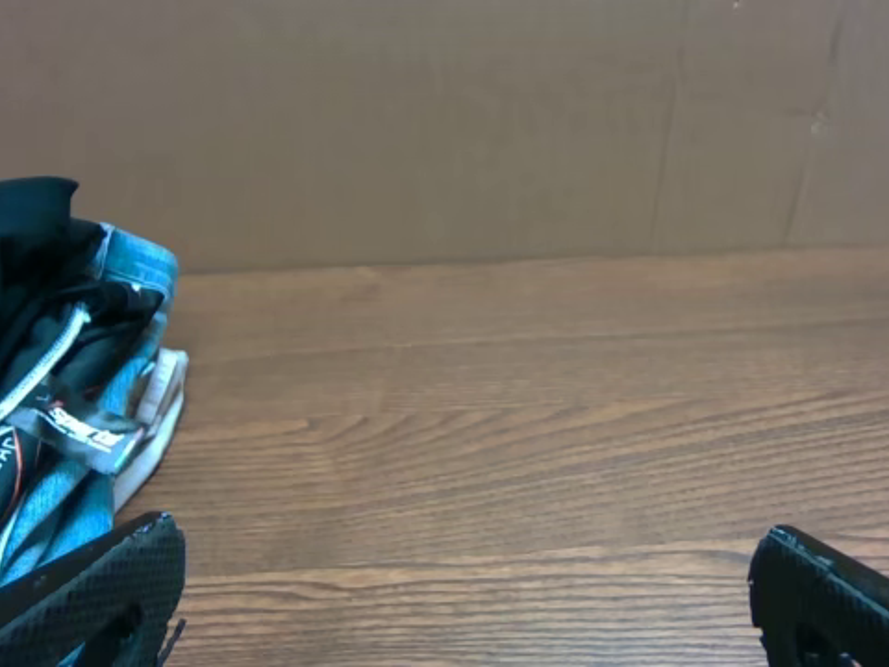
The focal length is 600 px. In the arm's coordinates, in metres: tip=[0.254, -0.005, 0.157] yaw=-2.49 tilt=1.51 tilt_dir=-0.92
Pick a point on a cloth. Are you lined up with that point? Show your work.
Cloth: pixel (60, 517)
Spot straight below the gripper: below the picture
Error right in the picture ≈ -0.182 m
Error up in the picture ≈ 0.122 m
Picture right, in the arm's axes = (cos(yaw), sin(yaw)) = (cos(-2.49), sin(-2.49)) = (-0.795, -0.606)
Picture up, in the arm's axes = (-sin(yaw), cos(yaw)) = (0.606, -0.795)
Move = error right × picture right + error up × picture up = -0.182 × (-0.795, -0.606) + 0.122 × (0.606, -0.795) = (0.219, 0.013) m
New position = tip + move = (0.254, -0.005) + (0.219, 0.013) = (0.473, 0.008) m
Length of the move = √(0.219² + 0.013²) = 0.219 m
Lined up (within 0.02 m)? 0.219 ≥ 0.02, so no
